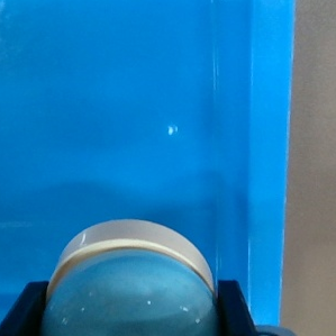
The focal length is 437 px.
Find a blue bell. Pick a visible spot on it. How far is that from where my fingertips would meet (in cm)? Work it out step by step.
Where the fingertips would meet: at (132, 299), depth ≈ 16.4 cm
Blue bell: at (130, 313), depth ≈ 12.5 cm
Forward = object depth - fingertip depth = 12.5 - 16.4 = -3.9 cm
Right of the fingertips ≈ 0.2 cm
Down from the fingertips ≈ -1.0 cm
Distance = sqrt(forward^2 + right^2 + down^2) = sqrt((-3.9)^2 + 0.2^2 + (-1.0)^2) = 4.0 cm
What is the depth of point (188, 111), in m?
0.18
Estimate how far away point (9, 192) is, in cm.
20.2
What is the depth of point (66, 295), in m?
0.13
